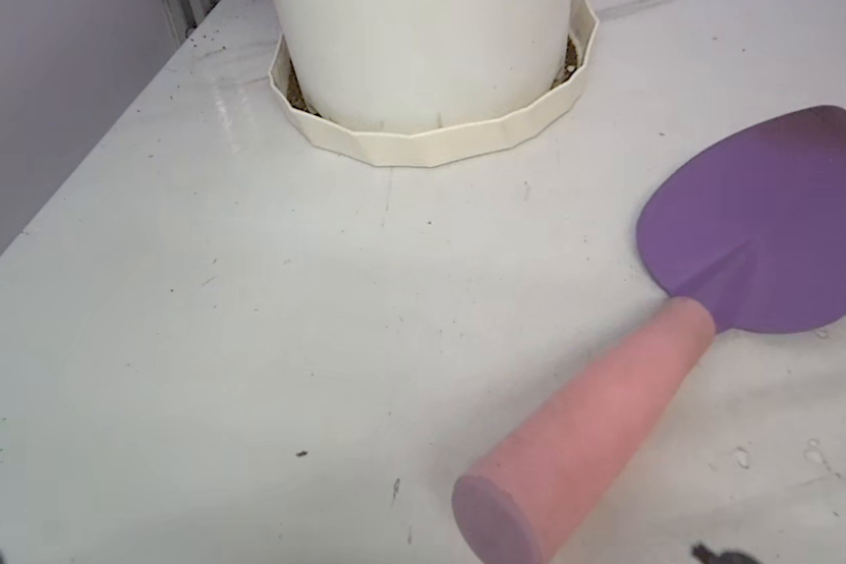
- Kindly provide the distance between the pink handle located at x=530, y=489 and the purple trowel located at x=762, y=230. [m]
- 0.138 m
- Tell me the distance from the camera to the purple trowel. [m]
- 0.237 m
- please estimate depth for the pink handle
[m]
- 0.156 m
